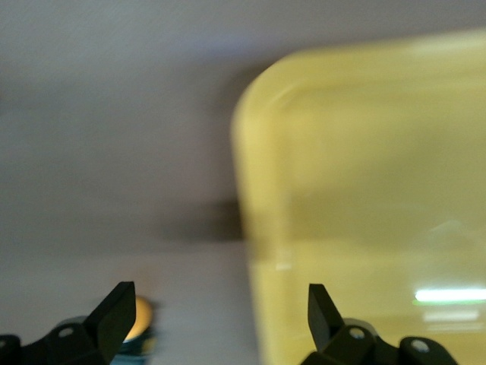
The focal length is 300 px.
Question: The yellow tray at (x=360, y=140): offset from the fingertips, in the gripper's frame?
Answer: right 8.2 cm / up 8.4 cm / forward 2.6 cm

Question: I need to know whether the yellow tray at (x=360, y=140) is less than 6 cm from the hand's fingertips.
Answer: no

